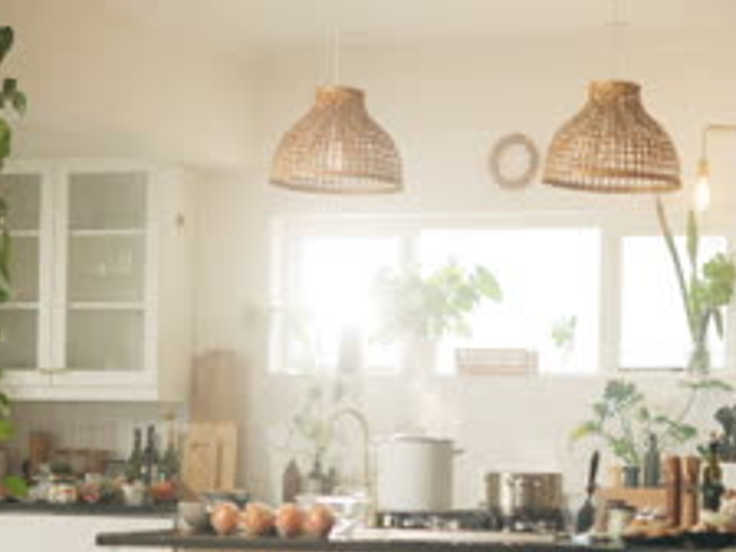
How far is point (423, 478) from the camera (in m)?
5.23
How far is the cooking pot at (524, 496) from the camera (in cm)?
527.0
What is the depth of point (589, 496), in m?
5.19
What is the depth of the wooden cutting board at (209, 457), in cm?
779.7
